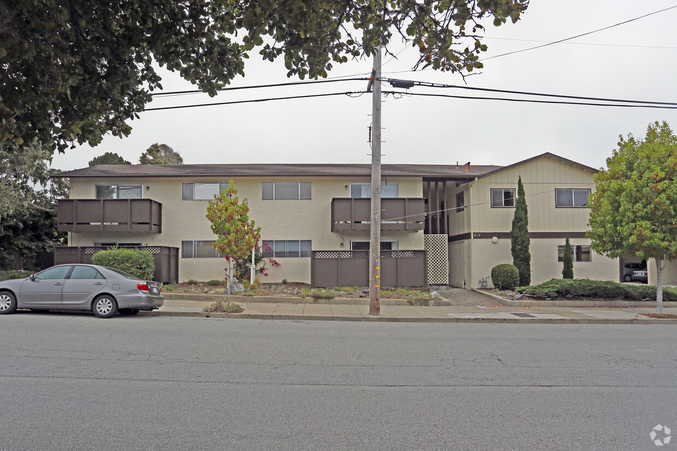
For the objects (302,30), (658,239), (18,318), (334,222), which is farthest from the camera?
(334,222)

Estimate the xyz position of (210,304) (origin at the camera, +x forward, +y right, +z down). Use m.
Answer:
(15.77, -4.27, 2.62)

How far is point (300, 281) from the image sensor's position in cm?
2152

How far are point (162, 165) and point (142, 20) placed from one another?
2143cm

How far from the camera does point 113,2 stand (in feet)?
15.5

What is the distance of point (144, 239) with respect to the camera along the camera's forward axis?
70.4ft

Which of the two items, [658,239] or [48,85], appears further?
[658,239]

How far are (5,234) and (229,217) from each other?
15.9 metres

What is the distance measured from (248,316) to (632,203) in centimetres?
1253

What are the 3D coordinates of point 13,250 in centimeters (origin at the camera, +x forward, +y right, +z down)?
(2458, -1691, 128)

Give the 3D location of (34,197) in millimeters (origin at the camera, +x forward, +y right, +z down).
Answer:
(25234, -16257, -1516)

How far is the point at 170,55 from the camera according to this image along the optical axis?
5.08m

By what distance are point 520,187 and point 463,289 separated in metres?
5.45

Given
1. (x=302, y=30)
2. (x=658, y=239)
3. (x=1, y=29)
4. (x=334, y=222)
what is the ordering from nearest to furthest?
(x=1, y=29) < (x=302, y=30) < (x=658, y=239) < (x=334, y=222)

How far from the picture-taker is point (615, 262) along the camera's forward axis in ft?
72.6

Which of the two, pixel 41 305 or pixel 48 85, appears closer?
pixel 48 85

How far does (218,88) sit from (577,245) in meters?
20.9

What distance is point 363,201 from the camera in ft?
68.5

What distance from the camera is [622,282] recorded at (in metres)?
21.9

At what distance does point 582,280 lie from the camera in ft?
60.8

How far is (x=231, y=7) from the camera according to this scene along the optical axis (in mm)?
5242

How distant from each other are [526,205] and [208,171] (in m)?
14.8

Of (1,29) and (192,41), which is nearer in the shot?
(1,29)
